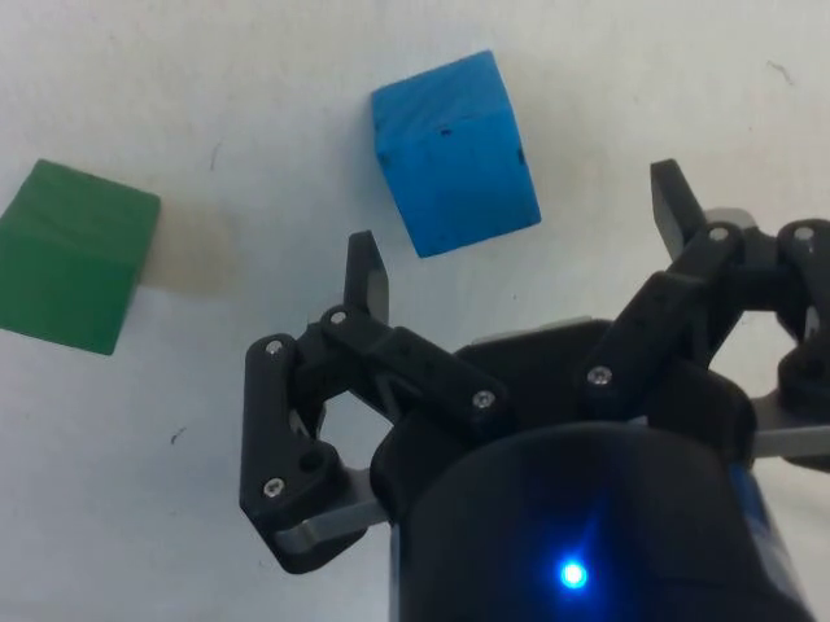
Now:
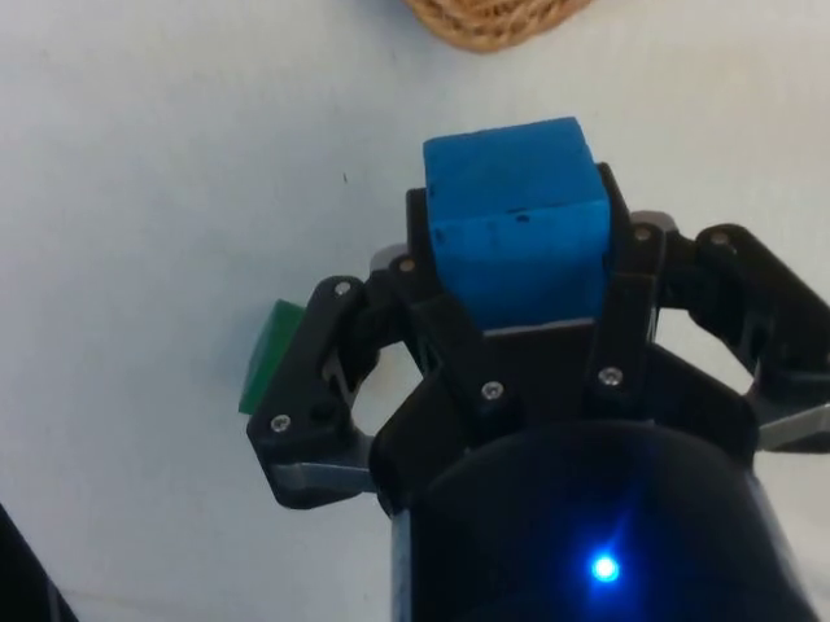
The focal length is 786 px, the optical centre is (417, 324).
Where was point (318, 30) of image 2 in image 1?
out of view
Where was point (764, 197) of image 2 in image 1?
out of view
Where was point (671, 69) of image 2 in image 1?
out of view
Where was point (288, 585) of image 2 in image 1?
[160, 556]
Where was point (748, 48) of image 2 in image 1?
out of view
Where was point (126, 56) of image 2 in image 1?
out of view
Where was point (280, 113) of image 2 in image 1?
out of view
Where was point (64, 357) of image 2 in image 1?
out of view
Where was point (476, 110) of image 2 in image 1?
out of view
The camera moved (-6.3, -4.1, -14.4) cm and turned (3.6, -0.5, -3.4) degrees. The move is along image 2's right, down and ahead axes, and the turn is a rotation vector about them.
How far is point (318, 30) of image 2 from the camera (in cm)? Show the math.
Same point in image 1: out of view, so can't triangulate
Depth ≈ 37.9 cm
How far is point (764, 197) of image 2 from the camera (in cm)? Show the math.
Same point in image 1: out of view, so can't triangulate
Depth ≈ 43.4 cm
